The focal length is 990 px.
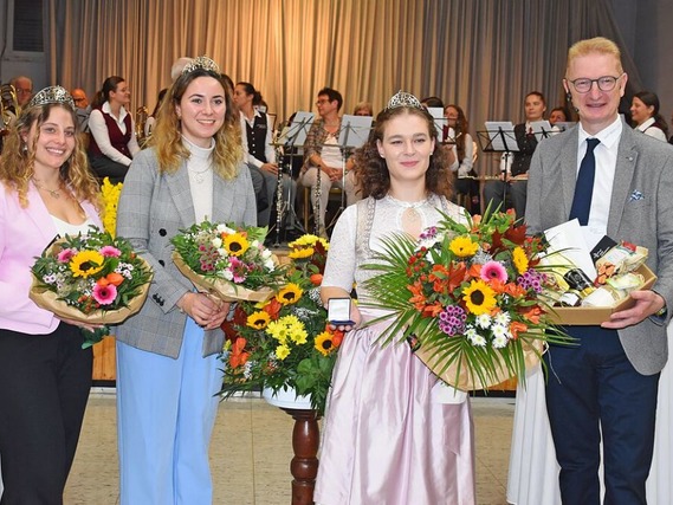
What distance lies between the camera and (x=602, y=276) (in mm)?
2887

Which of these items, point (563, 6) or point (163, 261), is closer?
point (163, 261)

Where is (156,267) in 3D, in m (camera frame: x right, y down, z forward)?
(-0.59, 0.05, 3.23)

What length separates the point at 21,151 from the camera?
10.4 ft

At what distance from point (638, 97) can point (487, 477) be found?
14.3 ft

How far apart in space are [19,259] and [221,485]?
2.19 meters

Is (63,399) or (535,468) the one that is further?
(535,468)

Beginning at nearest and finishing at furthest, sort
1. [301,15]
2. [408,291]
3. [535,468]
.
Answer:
1. [408,291]
2. [535,468]
3. [301,15]

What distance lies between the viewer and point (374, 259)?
3.05 m

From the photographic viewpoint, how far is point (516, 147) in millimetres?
10875

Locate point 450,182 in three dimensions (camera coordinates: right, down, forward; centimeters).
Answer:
(37, -23, 322)

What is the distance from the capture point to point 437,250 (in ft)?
9.08

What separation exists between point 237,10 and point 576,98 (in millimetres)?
11408

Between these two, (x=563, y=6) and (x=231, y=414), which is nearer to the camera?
(x=231, y=414)

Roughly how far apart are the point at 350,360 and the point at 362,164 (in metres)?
0.64

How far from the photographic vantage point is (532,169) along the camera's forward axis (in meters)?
3.44

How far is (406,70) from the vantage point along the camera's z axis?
568 inches

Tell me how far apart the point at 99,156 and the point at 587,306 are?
690cm

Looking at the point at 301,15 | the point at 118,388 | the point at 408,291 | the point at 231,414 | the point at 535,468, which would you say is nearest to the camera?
the point at 408,291

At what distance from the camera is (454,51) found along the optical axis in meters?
14.5

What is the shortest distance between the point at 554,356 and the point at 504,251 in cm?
63

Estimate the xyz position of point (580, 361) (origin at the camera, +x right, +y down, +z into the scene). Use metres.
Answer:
(0.78, 0.35, 3.17)

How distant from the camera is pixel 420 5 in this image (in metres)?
14.4
